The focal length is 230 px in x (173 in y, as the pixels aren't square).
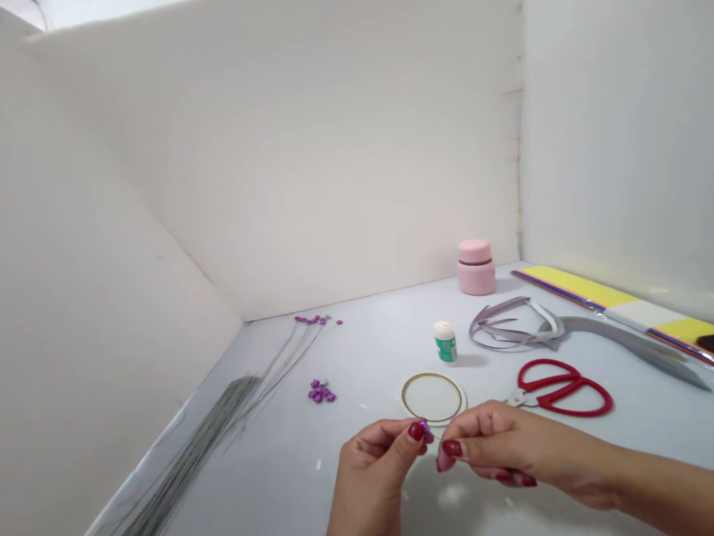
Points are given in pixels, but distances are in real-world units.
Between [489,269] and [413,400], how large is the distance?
0.378 meters

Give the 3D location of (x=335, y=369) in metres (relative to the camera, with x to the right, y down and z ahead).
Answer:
(-0.039, 0.243, 0.420)

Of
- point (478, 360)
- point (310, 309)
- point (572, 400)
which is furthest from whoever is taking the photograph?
point (310, 309)

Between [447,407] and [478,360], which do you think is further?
[478,360]

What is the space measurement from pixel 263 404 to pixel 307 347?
14.3 cm

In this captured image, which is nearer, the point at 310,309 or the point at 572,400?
the point at 572,400

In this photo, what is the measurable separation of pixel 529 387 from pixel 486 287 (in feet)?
0.917

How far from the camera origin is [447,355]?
0.354 metres

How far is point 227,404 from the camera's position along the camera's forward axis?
0.393 m

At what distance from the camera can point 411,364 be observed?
39.1 centimetres

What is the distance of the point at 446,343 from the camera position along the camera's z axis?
34.0 centimetres

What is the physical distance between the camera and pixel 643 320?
0.364 m

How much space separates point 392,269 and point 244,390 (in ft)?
2.755

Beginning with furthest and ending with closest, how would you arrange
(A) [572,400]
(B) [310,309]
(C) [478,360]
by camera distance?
(B) [310,309] → (C) [478,360] → (A) [572,400]

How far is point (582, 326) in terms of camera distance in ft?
1.252

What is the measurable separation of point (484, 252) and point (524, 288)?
0.159 m

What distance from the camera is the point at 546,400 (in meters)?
0.284

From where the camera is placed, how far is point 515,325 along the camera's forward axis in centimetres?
42.5

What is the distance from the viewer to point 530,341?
0.364m

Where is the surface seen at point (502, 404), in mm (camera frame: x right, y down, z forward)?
(131, 163, 204)

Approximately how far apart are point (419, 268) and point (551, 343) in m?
0.745

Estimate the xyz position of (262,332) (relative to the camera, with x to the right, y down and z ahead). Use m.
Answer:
(-0.234, 0.214, 0.581)
